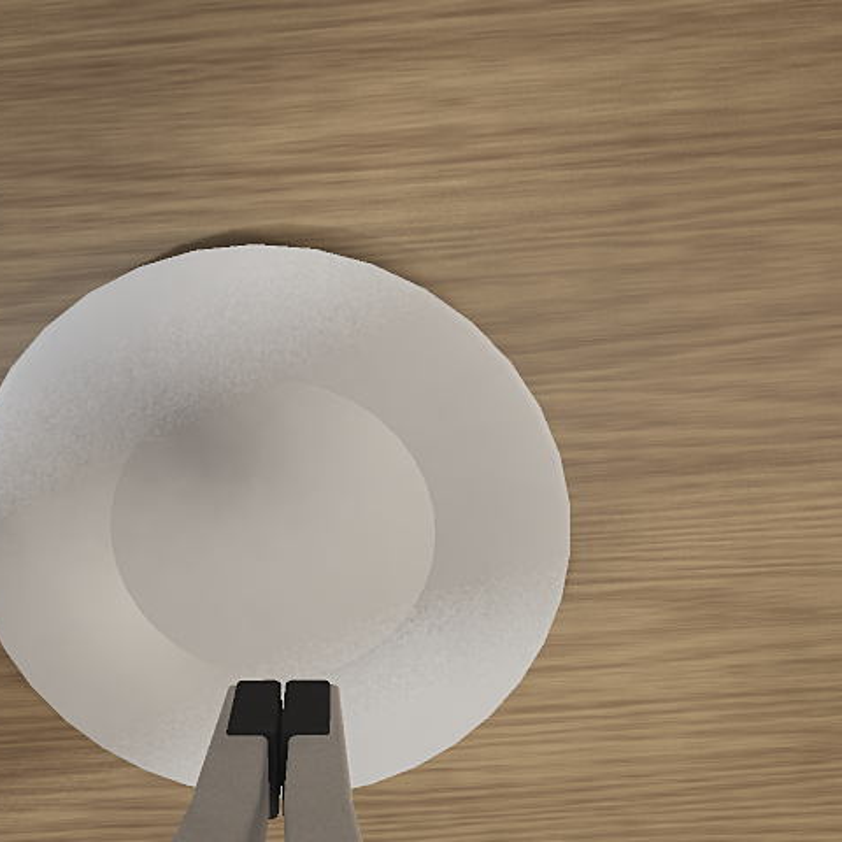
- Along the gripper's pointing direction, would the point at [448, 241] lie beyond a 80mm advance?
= Yes
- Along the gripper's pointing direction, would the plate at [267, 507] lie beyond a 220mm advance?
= No
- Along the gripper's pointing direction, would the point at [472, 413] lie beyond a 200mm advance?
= No
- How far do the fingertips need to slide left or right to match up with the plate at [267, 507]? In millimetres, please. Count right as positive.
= -13
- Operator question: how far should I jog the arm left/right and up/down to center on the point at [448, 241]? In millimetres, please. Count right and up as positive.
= [+48, +100]
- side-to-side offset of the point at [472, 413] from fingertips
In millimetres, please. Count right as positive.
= +57
